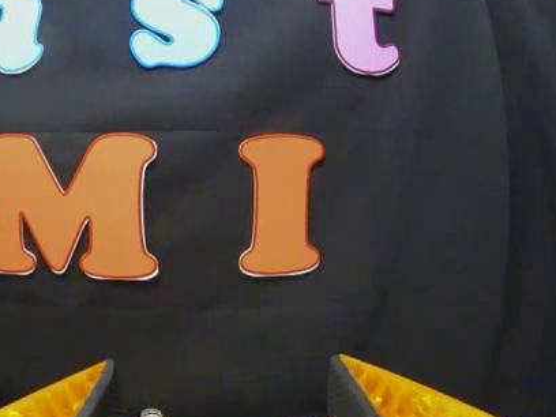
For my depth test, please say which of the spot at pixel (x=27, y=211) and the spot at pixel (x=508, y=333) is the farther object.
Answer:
spot at pixel (x=508, y=333)
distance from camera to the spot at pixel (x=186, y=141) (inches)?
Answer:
31.4
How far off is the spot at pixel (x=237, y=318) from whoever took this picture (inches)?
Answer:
32.9
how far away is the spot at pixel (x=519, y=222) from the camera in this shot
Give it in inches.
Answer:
35.8
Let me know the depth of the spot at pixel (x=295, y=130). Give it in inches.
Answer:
33.2
